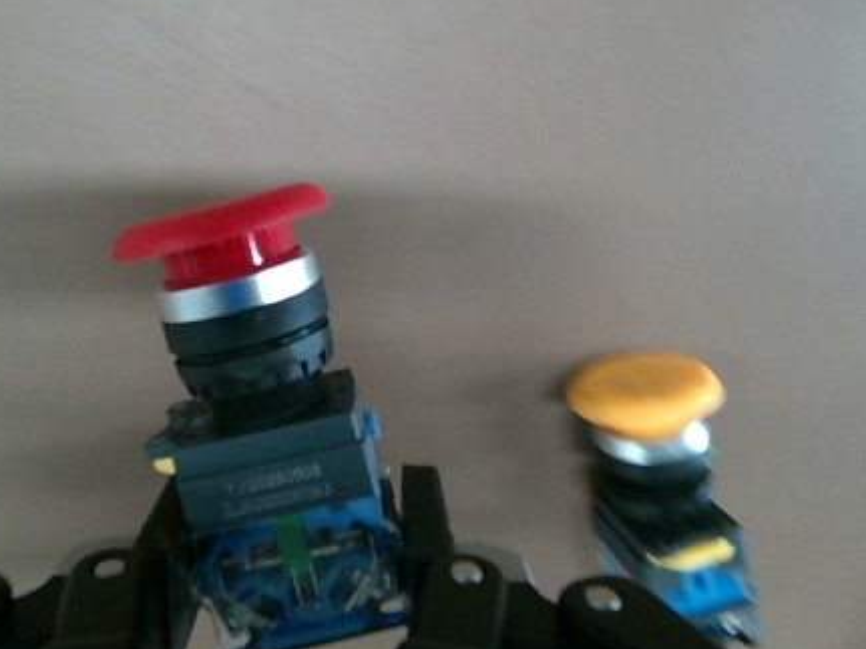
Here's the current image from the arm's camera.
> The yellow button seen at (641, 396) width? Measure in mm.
around 40 millimeters
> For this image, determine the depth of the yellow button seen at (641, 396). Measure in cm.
around 20.4 centimeters
